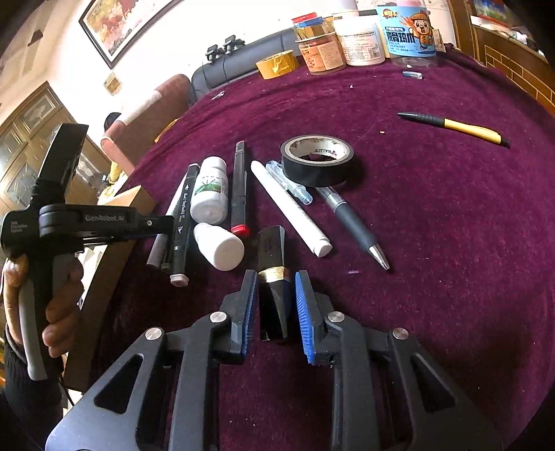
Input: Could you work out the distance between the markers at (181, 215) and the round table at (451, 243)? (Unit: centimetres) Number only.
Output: 20.8
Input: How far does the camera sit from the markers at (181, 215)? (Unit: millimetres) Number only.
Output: 178
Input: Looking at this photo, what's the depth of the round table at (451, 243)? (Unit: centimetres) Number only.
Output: 9.7
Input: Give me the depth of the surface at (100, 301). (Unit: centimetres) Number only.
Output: 17.7
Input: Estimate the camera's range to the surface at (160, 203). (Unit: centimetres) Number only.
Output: 27.4
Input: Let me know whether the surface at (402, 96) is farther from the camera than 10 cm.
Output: Yes.
